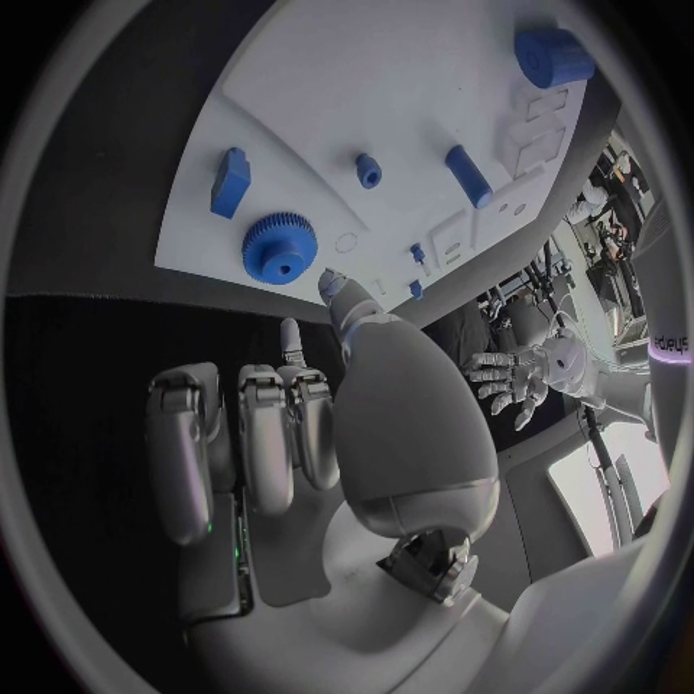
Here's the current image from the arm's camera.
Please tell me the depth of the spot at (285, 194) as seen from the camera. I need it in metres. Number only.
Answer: 0.107
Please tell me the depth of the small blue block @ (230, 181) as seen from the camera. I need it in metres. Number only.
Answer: 0.066
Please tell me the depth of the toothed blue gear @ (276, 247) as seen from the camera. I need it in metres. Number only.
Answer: 0.125
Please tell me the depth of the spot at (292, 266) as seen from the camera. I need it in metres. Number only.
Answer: 0.142
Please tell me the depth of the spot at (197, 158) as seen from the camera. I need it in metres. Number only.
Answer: 0.062
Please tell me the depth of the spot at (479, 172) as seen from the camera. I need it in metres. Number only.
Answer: 0.087
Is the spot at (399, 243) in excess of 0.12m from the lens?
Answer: yes
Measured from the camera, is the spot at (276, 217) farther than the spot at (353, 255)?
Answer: no
